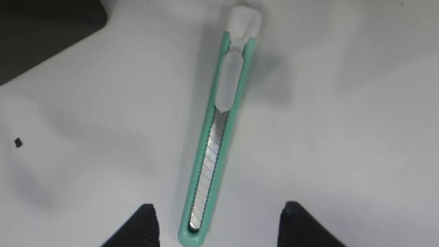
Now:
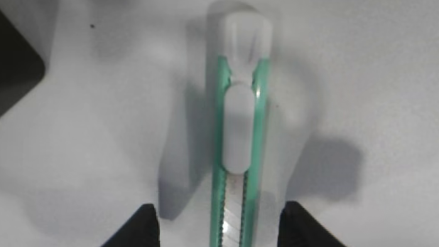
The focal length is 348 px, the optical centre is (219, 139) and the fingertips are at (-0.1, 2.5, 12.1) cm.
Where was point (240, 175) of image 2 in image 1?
[224, 113]
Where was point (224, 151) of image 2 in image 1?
[217, 92]
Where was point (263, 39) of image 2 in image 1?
[254, 25]
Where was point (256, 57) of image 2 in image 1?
[248, 35]
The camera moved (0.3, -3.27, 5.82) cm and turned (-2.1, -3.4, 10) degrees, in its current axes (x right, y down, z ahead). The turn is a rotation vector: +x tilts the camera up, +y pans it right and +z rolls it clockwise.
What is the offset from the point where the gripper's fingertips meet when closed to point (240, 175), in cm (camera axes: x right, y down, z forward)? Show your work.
In image 1: (224, 113)
Lens distortion: small
Corrected for the turn = (224, 113) rotated by (2.1, 3.4, -10) degrees = (239, 98)
Disparity in y = 98 - 175 = -77 px
Pixels from centre = 98 - 139 = -41 px
Depth = (focal length * move down - pixels from centre * move ahead) / disparity = (348 * (-3.27) - (-41) * 5.82) / (-77) = (-1137.96 - (-238.62)) / (-77) = -899.34 / (-77) = 11.7 cm
Right of the camera = (x - centre x) * depth / focal length = (240 - 219) * 11.7 / 348 = 0.7 cm
Down from the camera = (y - centre y) * depth / focal length = (175 - 139) * 11.7 / 348 = 1.2 cm
Offset = (right, down, depth) - fingertips = (0.7, 1.2, 11.7) - (-0.1, 2.5, 12.1) = (0.8, -1.3, -0.4) cm
Between the fingers? maybe
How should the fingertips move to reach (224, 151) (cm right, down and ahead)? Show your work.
In image 1: (217, 92)
Lens distortion: small
Corrected for the turn = (217, 92) rotated by (2.1, 3.4, -10) degrees = (228, 78)
Disparity in y = 78 - 151 = -73 px
Pixels from centre = 78 - 139 = -61 px
Depth = (focal length * move down - pixels from centre * move ahead) / disparity = (348 * (-3.27) - (-61) * 5.82) / (-73) = (-1137.96 - (-355.02)) / (-73) = -782.94 / (-73) = 10.7 cm
Right of the camera = (x - centre x) * depth / focal length = (224 - 219) * 10.7 / 348 = 0.2 cm
Down from the camera = (y - centre y) * depth / focal length = (151 - 139) * 10.7 / 348 = 0.4 cm
Offset = (right, down, depth) - fingertips = (0.2, 0.4, 10.7) - (-0.1, 2.5, 12.1) = (0.3, -2.1, -1.4) cm
Between the fingers? no
